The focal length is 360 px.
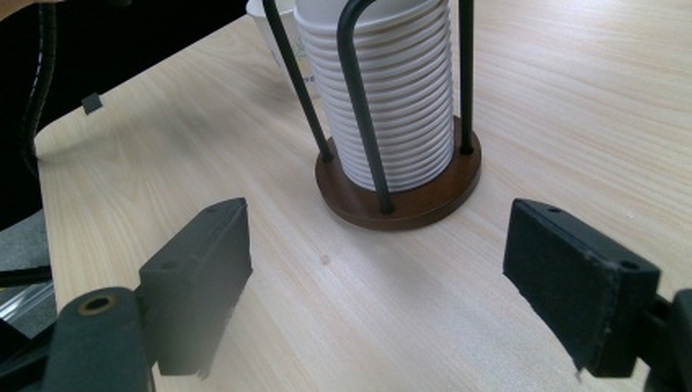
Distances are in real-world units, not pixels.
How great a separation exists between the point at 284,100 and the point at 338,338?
0.227m

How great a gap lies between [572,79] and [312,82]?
0.211 m

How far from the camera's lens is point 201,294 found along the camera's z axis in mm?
69

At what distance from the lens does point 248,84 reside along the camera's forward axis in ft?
1.195

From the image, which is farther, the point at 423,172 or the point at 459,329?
the point at 423,172

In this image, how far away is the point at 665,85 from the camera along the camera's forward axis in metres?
0.229

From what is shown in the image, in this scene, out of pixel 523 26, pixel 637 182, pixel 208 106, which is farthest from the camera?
pixel 208 106

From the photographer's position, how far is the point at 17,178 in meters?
1.037

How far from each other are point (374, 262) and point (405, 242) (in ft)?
0.069

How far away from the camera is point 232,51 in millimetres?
428

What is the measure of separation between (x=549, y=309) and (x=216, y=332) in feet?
0.244

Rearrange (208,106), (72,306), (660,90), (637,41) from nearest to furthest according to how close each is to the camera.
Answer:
(72,306)
(660,90)
(637,41)
(208,106)

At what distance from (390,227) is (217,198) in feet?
0.448

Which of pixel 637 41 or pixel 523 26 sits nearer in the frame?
pixel 637 41

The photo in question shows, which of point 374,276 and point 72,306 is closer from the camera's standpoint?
point 72,306

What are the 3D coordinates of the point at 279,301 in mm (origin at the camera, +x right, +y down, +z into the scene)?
(-36, 58, 196)

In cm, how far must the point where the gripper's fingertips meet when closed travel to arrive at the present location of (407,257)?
9.0

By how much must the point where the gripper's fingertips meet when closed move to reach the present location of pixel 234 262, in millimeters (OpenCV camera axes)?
(-36, 10, -25)

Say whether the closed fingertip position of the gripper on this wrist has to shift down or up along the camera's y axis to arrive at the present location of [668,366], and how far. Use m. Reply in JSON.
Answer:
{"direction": "down", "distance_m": 0.021}

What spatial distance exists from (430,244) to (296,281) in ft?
0.256

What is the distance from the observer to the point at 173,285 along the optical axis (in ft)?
0.211

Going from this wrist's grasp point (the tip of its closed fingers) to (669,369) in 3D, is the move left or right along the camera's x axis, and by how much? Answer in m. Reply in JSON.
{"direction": "right", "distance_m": 0.044}

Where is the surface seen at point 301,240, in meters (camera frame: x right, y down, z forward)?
(-0.027, 0.028, 0.219)

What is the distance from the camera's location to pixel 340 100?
17.3 cm

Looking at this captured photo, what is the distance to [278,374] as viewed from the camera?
0.170 meters

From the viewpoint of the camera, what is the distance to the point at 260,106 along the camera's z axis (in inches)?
13.04

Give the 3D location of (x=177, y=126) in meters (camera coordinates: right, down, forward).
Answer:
(-0.164, -0.067, 0.345)
